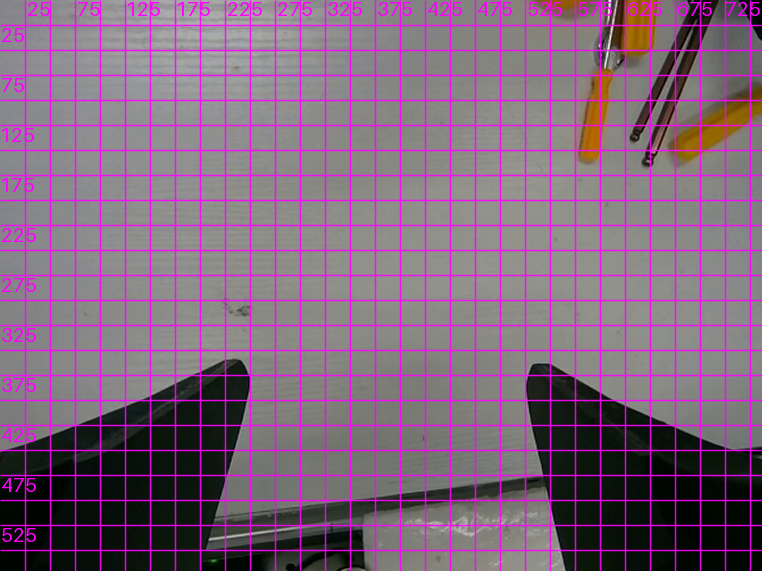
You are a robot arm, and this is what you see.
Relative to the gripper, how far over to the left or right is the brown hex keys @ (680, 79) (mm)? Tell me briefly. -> I'd say 171 mm right.
